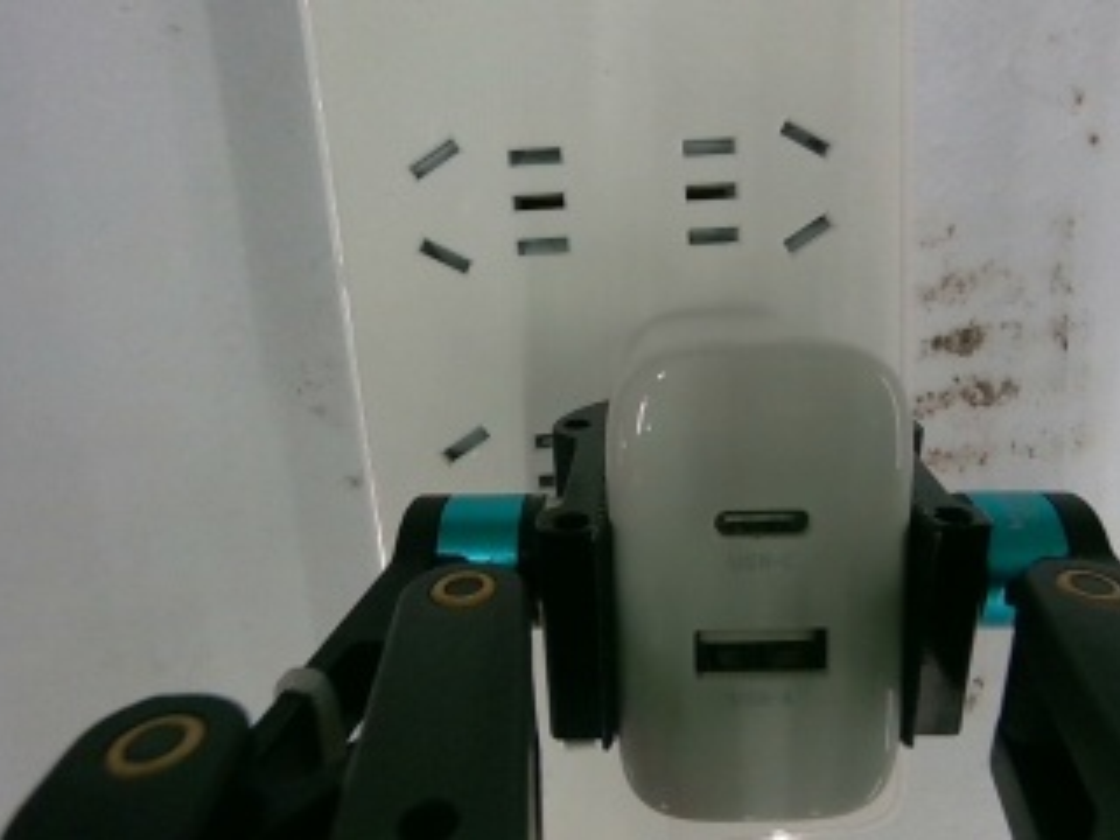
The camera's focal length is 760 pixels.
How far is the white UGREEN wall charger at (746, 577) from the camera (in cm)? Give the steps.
Physical size ≈ 2.9 cm
Endpoints: (617, 577), (897, 577)
Size in pixels = 897 − 617 = 280 px
Distance = focal length × physical size ÷ size in pixels = 760 × 2.9 ÷ 280 = 7.9 cm
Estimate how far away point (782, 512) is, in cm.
7.6
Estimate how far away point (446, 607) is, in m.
0.07
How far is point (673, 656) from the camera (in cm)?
7.9
